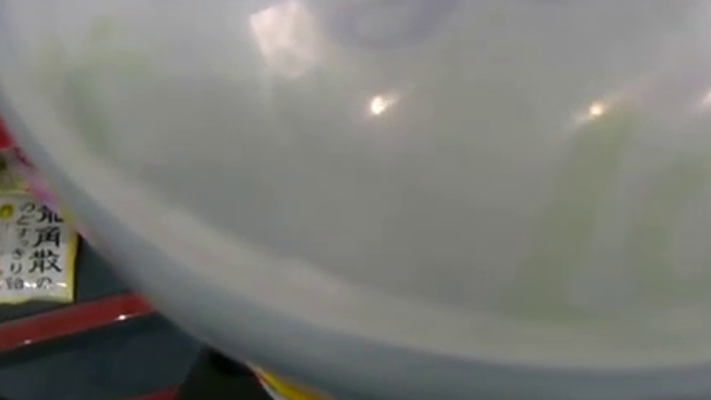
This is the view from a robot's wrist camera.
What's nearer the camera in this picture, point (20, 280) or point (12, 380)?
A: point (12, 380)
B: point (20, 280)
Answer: B
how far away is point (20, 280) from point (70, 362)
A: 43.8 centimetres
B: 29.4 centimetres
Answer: A
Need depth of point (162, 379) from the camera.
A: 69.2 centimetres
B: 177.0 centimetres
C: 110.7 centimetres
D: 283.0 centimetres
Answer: C
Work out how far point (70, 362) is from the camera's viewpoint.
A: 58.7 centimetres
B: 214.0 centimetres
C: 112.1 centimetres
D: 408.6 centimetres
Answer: C
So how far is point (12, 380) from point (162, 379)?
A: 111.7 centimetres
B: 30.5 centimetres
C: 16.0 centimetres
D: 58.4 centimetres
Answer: B
